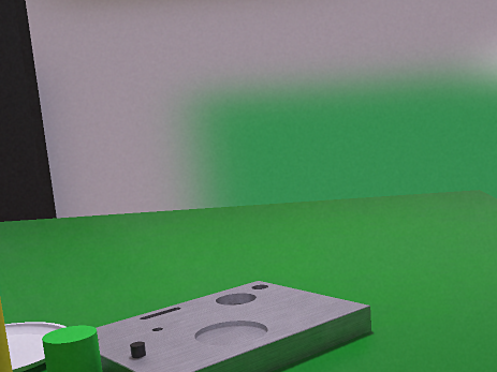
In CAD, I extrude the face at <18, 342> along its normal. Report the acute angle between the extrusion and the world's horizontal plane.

90 degrees

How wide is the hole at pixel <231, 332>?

5.4 centimeters

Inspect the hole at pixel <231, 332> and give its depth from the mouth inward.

0.4 centimeters

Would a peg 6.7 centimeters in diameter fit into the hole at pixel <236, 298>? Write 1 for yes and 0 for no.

0

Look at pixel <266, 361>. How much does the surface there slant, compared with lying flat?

90 degrees

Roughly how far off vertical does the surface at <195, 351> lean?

90 degrees

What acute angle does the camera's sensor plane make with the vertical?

6 degrees

